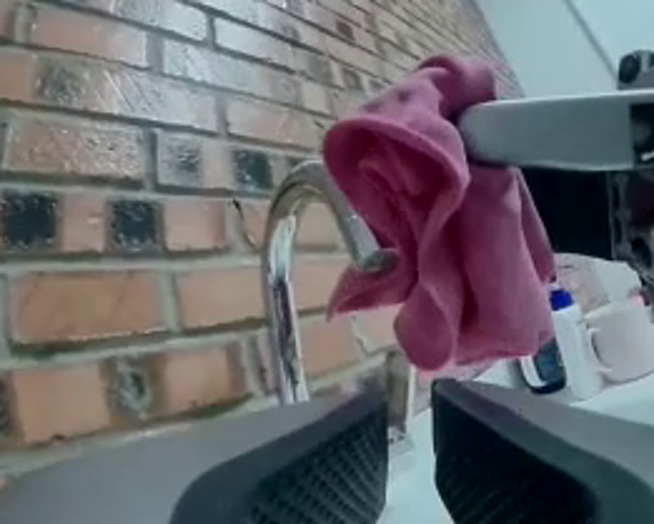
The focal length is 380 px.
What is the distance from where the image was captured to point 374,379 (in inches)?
15.85

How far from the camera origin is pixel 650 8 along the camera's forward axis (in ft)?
2.88

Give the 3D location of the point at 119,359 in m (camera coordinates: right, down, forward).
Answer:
(-0.149, 0.072, 0.263)

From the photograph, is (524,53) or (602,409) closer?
(602,409)

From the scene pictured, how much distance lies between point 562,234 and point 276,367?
20.3cm

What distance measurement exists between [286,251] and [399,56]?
60.0cm

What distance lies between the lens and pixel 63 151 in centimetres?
26.9

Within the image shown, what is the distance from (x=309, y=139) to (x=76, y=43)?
0.27 m

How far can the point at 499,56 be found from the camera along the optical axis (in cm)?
127.4

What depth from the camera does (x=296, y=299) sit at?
1.228 ft

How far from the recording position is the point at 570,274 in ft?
3.07

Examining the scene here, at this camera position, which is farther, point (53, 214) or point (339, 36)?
point (339, 36)

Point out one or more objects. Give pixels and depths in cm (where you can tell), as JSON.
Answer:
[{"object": "cloth", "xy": [449, 226]}, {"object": "faucet", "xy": [284, 284], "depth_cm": 26.9}]

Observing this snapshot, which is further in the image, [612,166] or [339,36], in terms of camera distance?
[339,36]

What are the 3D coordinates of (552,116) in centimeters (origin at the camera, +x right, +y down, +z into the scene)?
(9.0, -5.8, 12.6)

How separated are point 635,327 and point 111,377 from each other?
541mm

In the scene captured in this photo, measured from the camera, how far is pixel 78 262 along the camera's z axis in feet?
0.86

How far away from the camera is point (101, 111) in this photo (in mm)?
294
